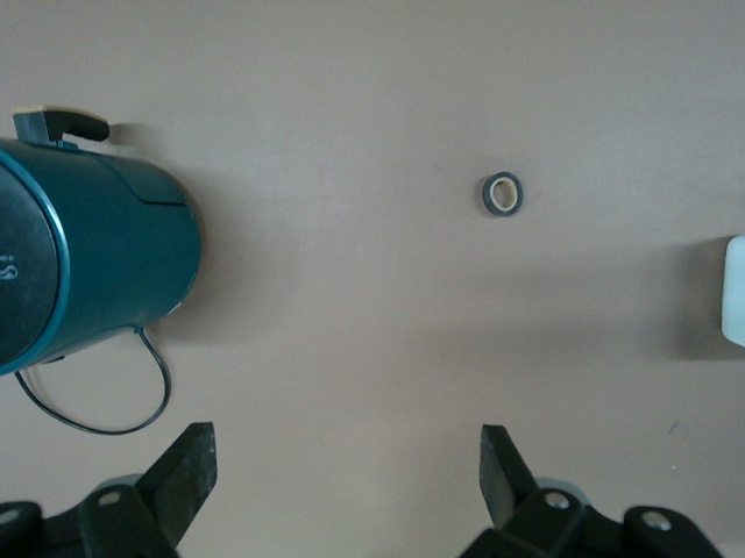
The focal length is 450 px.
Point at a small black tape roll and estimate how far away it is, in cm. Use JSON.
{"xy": [505, 180], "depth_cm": 58.2}
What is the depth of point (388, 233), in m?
0.603
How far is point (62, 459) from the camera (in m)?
0.669
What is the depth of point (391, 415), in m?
0.636
